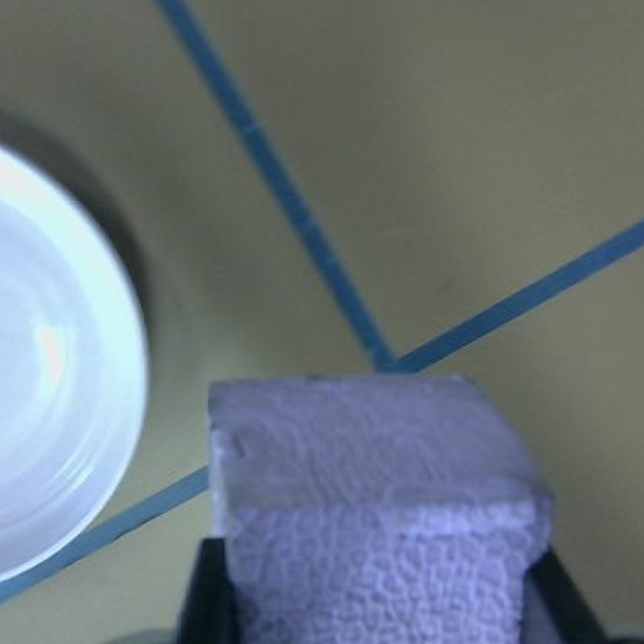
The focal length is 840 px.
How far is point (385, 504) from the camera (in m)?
0.136
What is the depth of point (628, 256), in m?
0.366
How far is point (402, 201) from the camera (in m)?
0.355
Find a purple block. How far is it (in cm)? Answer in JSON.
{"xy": [382, 506], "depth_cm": 13.6}
